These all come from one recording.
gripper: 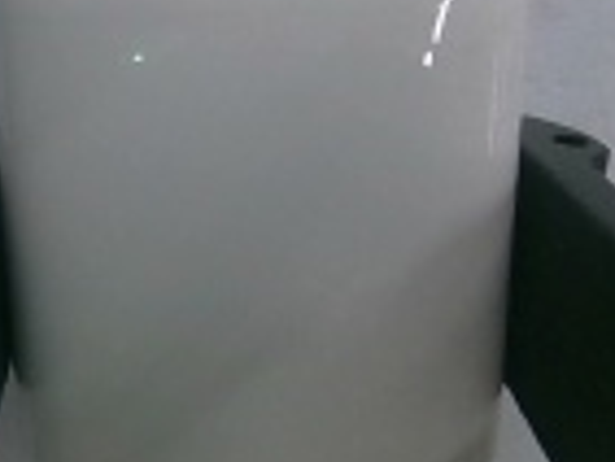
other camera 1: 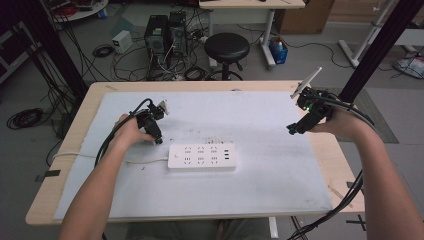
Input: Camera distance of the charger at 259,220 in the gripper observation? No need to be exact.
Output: 78 mm
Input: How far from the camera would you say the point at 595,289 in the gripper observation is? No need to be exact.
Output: 77 mm
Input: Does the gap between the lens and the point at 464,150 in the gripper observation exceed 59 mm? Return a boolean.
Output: True
